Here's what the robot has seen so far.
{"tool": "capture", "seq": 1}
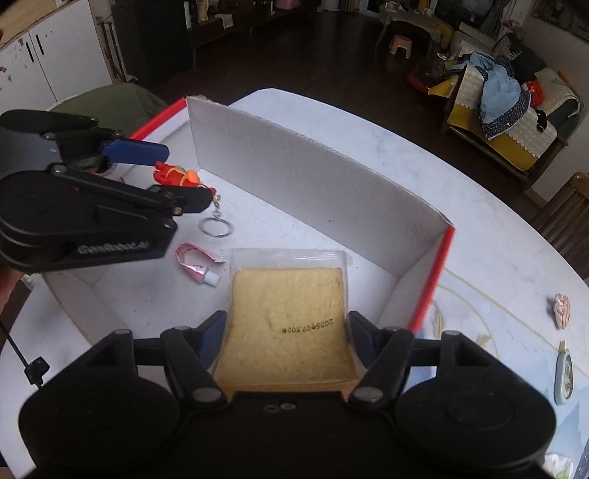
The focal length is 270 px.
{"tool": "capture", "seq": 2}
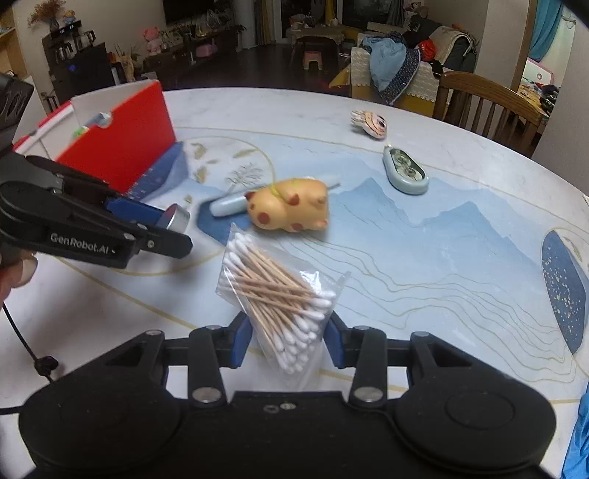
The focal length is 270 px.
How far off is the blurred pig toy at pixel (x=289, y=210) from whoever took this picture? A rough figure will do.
0.23 m
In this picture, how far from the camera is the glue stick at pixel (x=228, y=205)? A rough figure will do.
0.27 m
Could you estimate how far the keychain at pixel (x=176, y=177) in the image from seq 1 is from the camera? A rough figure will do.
0.18 m
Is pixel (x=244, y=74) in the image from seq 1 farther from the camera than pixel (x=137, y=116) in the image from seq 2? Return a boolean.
True
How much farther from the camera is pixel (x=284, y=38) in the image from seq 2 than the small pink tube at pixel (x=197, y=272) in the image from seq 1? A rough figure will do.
3.37 m
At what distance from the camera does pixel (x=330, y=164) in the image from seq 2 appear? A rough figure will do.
0.33 m
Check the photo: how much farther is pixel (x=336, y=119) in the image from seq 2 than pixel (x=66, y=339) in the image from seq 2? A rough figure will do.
0.21 m
